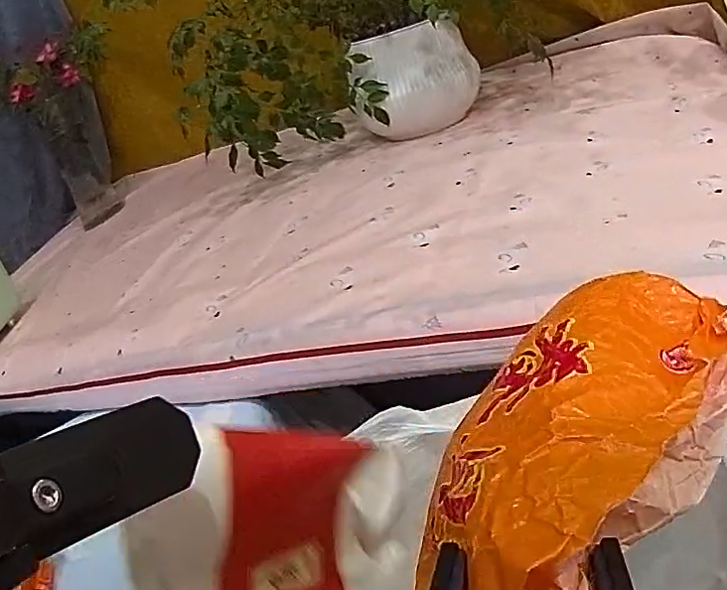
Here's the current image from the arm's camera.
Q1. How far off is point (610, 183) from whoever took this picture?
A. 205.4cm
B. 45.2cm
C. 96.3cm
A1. B

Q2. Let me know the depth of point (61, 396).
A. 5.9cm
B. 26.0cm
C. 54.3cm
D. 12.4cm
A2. C

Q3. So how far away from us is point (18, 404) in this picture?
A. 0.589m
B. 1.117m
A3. A

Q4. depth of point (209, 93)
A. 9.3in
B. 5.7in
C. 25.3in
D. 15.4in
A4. C

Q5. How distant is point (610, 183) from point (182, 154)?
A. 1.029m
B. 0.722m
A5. A

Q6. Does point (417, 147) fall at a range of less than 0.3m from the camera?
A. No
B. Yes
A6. A

